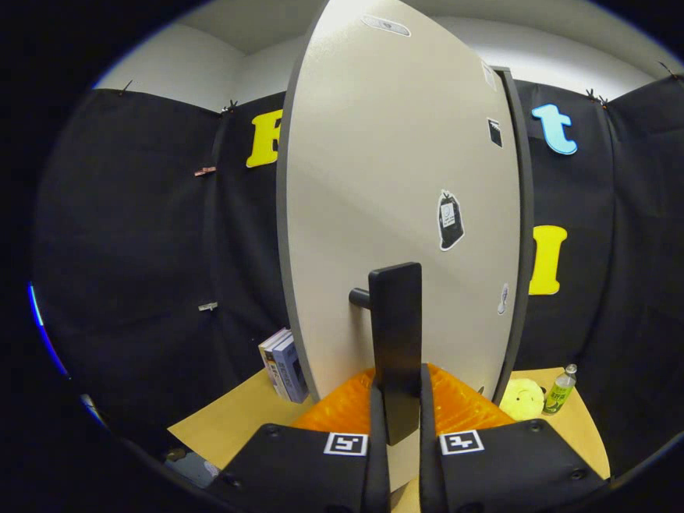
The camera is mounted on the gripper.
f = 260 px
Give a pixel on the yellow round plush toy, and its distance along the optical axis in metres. 522,400, 0.409 m
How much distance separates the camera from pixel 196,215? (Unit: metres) 1.027
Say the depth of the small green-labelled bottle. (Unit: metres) 0.344
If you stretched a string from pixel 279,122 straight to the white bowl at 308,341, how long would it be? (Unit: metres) no white bowl visible
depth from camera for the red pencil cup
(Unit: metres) not in the image
